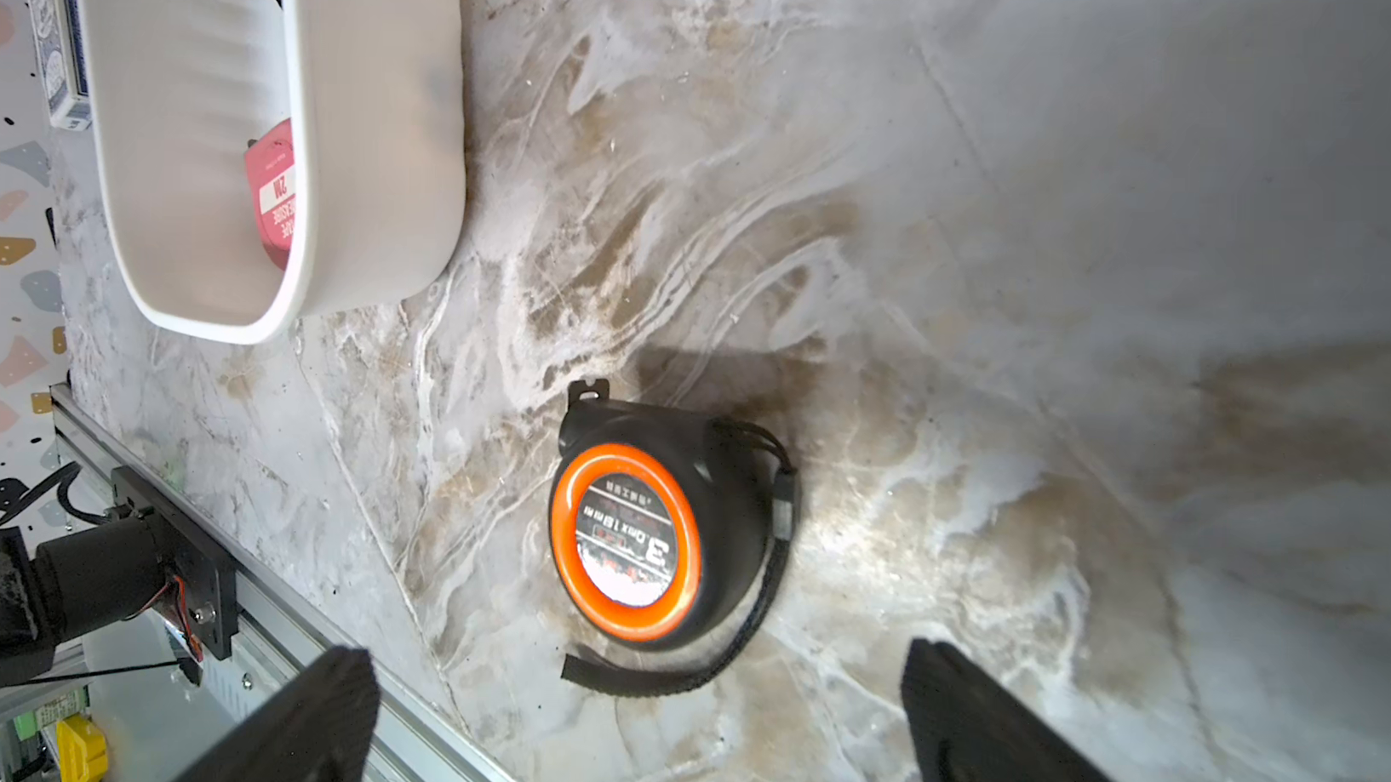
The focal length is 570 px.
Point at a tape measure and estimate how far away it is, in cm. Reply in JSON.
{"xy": [668, 514], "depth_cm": 13.2}
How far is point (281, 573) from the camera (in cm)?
33.1
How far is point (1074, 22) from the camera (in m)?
0.110
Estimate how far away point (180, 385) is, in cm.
38.5
